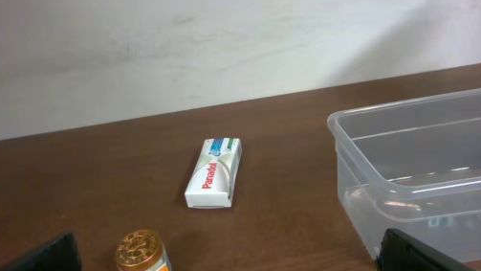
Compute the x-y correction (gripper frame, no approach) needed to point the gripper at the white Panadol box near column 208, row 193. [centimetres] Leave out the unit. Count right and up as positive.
(-2.6, -13.9)

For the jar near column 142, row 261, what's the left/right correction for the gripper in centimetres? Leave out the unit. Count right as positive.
-7.1

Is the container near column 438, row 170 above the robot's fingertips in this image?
yes

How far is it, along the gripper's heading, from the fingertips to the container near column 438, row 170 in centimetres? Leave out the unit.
22.8

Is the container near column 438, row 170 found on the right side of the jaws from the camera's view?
yes

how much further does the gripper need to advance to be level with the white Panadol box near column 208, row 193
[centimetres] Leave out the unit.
21.6

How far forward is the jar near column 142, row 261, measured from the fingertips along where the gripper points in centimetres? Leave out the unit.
10.8

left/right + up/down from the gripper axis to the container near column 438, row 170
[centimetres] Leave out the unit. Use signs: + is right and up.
(23.5, -11.6)

